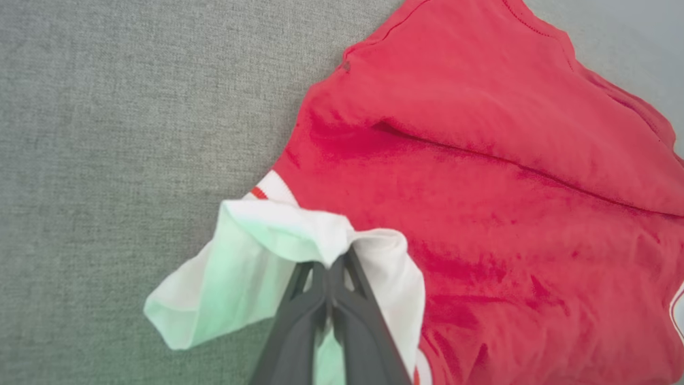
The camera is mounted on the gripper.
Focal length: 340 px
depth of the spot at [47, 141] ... 11.4 cm.
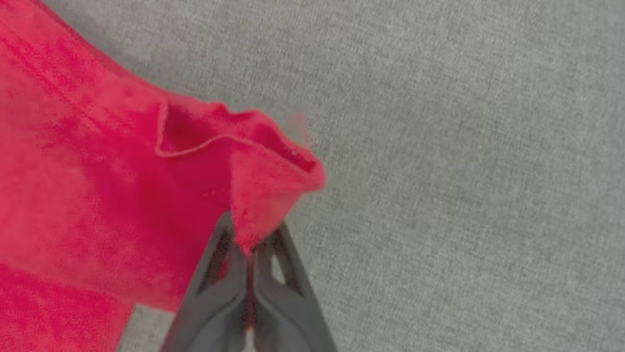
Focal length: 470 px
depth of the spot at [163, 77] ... 15.5 cm.
